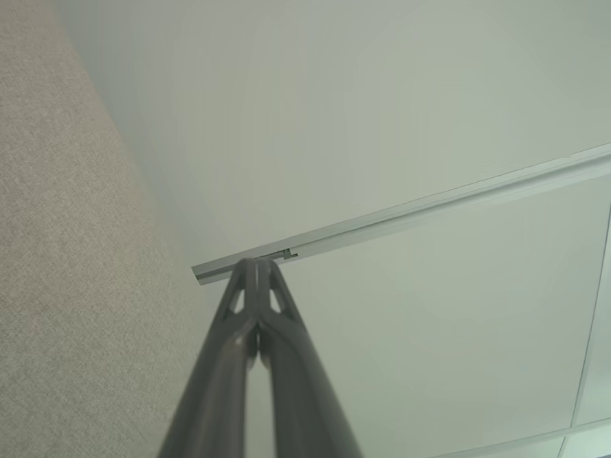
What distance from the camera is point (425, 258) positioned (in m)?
0.848

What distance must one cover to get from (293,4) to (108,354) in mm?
623

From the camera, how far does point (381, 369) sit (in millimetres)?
994

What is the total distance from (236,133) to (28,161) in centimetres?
49.4

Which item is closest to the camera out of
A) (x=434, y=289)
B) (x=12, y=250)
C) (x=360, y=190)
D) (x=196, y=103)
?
(x=12, y=250)

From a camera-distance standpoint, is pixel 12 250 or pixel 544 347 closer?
pixel 12 250

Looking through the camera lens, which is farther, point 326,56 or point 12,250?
point 326,56

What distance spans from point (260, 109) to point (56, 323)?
0.562 meters

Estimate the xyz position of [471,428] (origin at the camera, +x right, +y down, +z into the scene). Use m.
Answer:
(0.538, 0.651, 1.109)

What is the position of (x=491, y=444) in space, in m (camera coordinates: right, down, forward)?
(0.633, 0.738, 1.162)

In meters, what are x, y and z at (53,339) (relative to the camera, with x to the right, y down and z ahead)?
(-0.146, 0.064, 0.173)

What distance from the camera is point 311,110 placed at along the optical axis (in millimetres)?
673

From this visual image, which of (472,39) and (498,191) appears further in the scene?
(498,191)

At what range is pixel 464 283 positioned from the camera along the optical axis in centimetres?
88.4

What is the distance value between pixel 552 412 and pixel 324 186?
109.8cm

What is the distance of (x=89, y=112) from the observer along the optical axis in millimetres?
301

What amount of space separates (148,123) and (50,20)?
1.159ft

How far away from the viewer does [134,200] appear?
325mm

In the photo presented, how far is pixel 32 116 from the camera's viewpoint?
0.706 ft

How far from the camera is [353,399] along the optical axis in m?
1.036

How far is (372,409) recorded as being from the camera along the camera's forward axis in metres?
1.062

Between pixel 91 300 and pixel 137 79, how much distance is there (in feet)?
1.739

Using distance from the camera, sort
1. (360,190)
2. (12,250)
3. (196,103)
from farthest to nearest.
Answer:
1. (360,190)
2. (196,103)
3. (12,250)
